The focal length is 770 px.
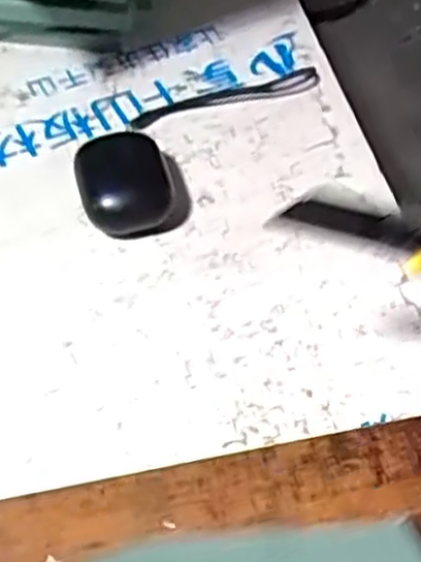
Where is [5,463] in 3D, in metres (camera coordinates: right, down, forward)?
(-0.094, 0.084, 0.348)

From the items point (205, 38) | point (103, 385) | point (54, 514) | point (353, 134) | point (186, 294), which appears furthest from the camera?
point (205, 38)

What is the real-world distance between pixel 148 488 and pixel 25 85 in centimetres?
28.0

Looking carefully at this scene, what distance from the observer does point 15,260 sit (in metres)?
0.414

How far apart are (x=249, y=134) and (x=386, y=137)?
4.571 feet

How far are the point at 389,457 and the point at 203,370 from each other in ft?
0.325

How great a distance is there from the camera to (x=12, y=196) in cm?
44.3

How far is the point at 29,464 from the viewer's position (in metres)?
0.347

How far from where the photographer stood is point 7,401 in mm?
368

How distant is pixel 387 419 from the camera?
36.7 centimetres

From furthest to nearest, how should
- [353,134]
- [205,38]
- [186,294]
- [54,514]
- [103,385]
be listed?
[205,38], [353,134], [186,294], [103,385], [54,514]

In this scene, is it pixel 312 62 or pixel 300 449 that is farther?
pixel 312 62

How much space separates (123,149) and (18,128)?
80 millimetres

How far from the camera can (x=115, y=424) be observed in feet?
1.179

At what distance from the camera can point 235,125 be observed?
48.5cm

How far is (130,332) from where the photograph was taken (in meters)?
0.392

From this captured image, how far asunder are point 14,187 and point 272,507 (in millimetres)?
237

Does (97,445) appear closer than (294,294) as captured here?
Yes

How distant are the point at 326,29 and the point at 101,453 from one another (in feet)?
6.115

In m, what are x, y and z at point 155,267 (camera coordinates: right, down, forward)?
(-0.030, -0.007, 0.417)

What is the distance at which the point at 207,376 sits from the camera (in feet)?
1.240

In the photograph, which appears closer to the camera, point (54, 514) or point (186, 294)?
point (54, 514)

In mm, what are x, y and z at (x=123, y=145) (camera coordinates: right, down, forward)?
(-48, -74, 438)
